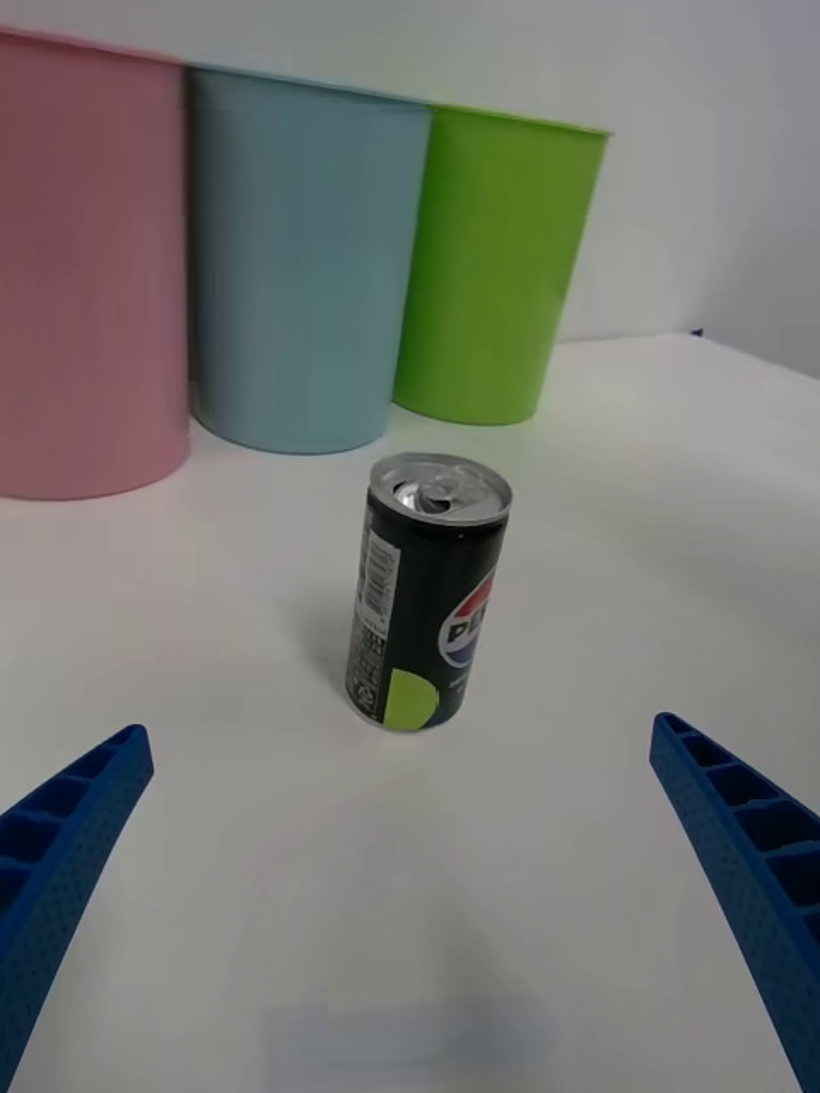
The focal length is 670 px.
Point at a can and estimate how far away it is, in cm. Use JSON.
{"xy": [431, 549], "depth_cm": 22.8}
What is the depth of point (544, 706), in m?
0.299
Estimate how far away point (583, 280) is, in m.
0.779
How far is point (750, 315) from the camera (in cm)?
102.2
